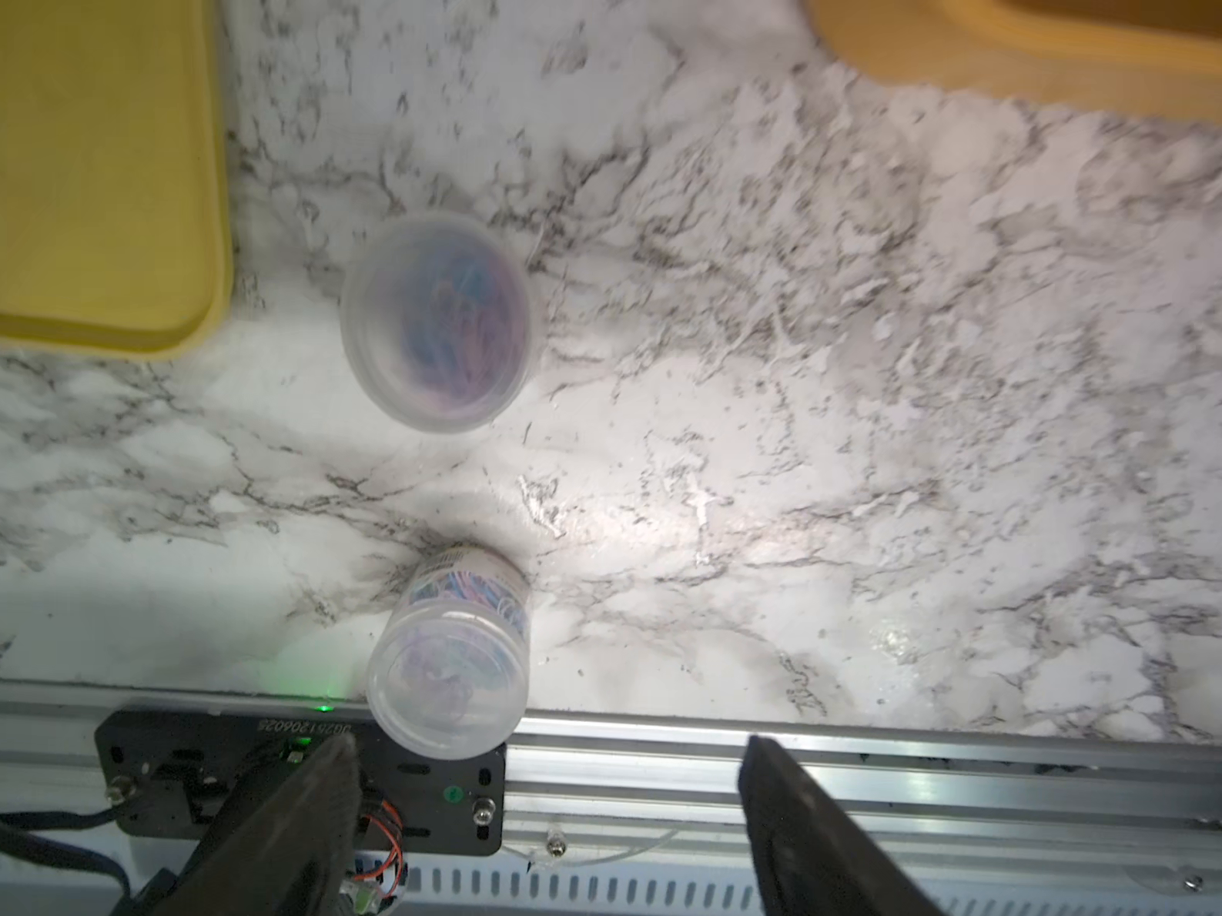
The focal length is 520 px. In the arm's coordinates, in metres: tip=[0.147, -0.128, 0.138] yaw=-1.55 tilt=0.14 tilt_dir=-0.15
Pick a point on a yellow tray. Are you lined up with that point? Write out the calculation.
Yellow tray: at (8, 168)
Where the gripper would land: (533, 491)
Error right in the picture ~ -0.179 m
Error up in the picture ~ 0.115 m
Picture right, in the arm's axes = (cos(yaw), sin(yaw)) = (cos(-1.55), sin(-1.55)) = (0.021, -1.000)
Picture up, in the arm's axes = (-sin(yaw), cos(yaw)) = (1.000, 0.021)
Move = error right * picture right + error up * picture up = -0.179 * (0.021, -1.000) + 0.115 * (1.000, 0.021) = (0.111, 0.181) m
New position = tip + move = (0.147, -0.128) + (0.111, 0.181) = (0.258, 0.053) m
Distance to move = sqrt(0.111**2 + 0.181**2) = 0.212 m
Lined up (within 0.02 m)? 0.212 >= 0.02, so no
